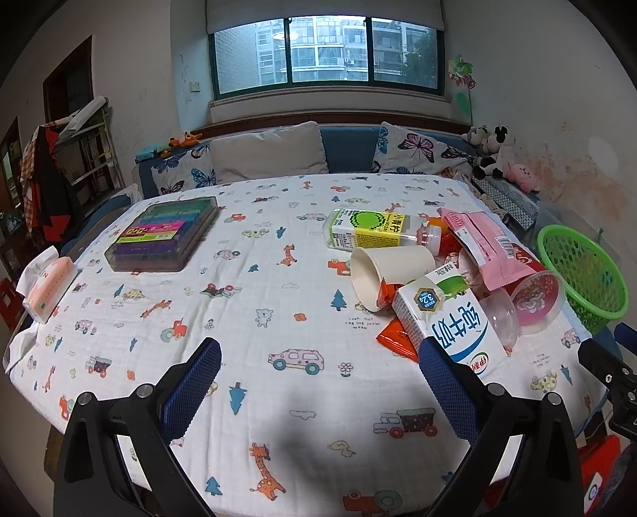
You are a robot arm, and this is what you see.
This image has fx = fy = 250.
Prompt: What's the spatial distance between the paper cup near (388, 273) and the yellow-green label near (374, 231)?
a. 14.8 cm
b. 23.8 cm
c. 9.2 cm
Response: c. 9.2 cm

Prompt: Distance to the paper cup near (388, 273) exceeds distance to the milk carton near (450, 322) by how much?
a. 1.9 cm
b. 3.2 cm
c. 5.4 cm
d. 9.1 cm
Response: c. 5.4 cm

Prompt: From the camera, how far is the yellow-green label near (374, 231)?
a. 30.9 cm
b. 18.8 cm
Response: a. 30.9 cm

Prompt: Report the depth value at the spot at pixel (204, 374).
a. 8.9 cm
b. 4.7 cm
c. 16.8 cm
d. 31.6 cm
Response: a. 8.9 cm

Prompt: Which object lies further away from the lens, the orange wrapper near (396, 340) or the cloth-covered table near (247, 318)?
a. the orange wrapper
b. the cloth-covered table
Response: b. the cloth-covered table

Prompt: Which object has the greater depth, the pink wrapper near (486, 243) or the spot at pixel (130, 209)?
a. the spot at pixel (130, 209)
b. the pink wrapper near (486, 243)
Response: a. the spot at pixel (130, 209)

Prompt: Can you tell how far the spot at pixel (340, 446) is from the camera?
a. 8.6 cm
b. 30.0 cm
c. 16.1 cm
Response: c. 16.1 cm

Prompt: Depth of the spot at pixel (274, 168) from the viewer?
a. 114.2 cm
b. 220.6 cm
Response: a. 114.2 cm

